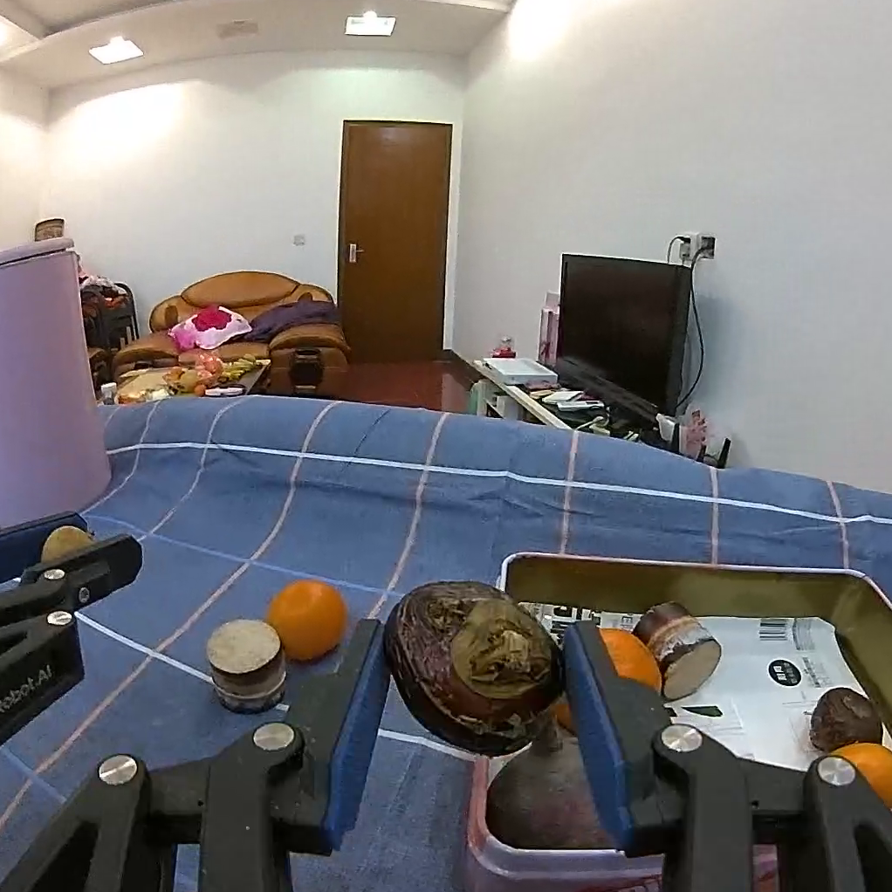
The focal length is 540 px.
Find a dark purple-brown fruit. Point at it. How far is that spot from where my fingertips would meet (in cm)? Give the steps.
Where the fingertips would meet: pixel (477, 643), depth: about 12.9 cm
Dark purple-brown fruit: pixel (477, 672), depth: about 10.2 cm
Forward = object depth - fingertip depth = 10.2 - 12.9 = -2.7 cm
Right of the fingertips: about 0.0 cm
Down from the fingertips: about -0.2 cm
Distance = sqrt(forward^2 + right^2 + down^2) = sqrt((-2.7)^2 + 0.0^2 + (-0.2)^2) = 2.7 cm
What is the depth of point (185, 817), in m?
0.06
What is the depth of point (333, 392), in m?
3.21
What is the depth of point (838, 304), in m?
0.99
